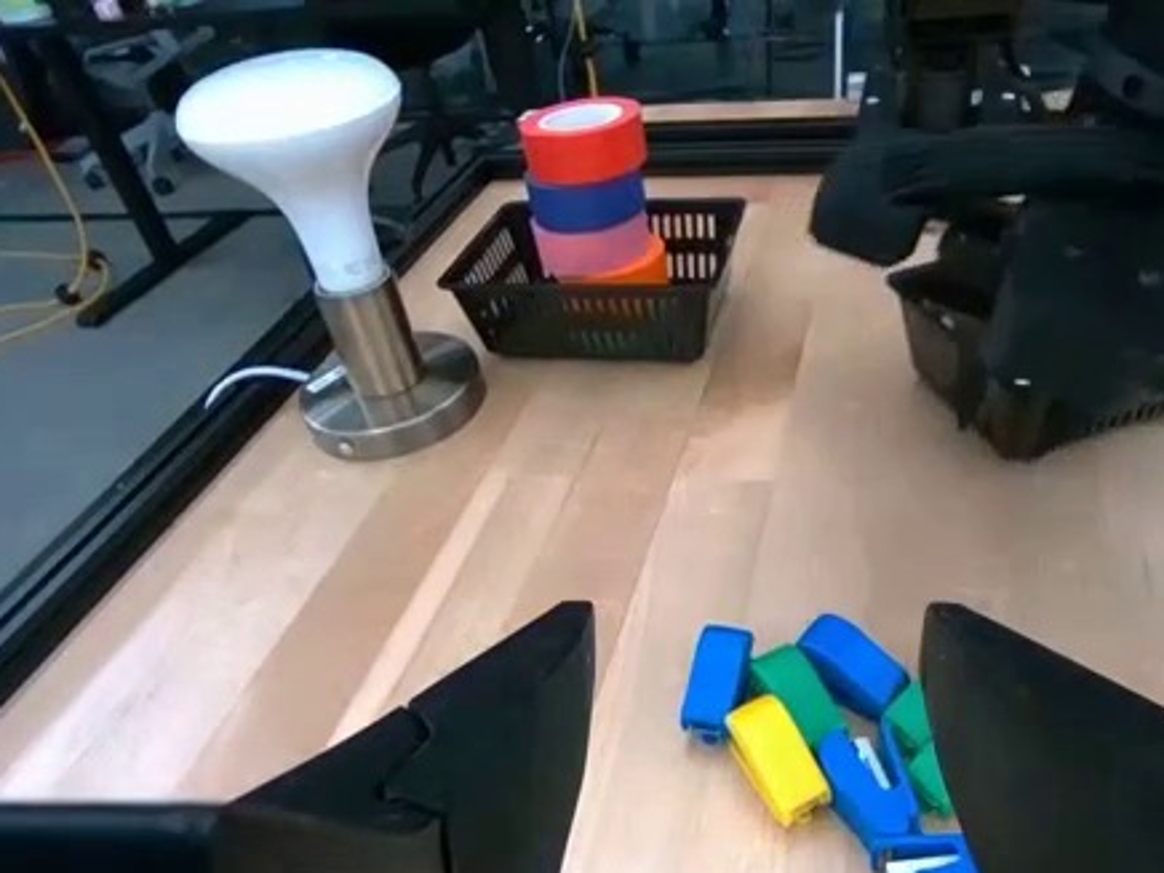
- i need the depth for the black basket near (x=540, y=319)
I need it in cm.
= 47.7
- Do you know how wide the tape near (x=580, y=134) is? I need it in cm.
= 5.9
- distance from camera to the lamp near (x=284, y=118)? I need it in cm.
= 35.4
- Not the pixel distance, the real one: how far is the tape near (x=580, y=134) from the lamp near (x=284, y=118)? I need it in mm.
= 134
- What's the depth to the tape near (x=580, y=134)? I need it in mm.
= 420
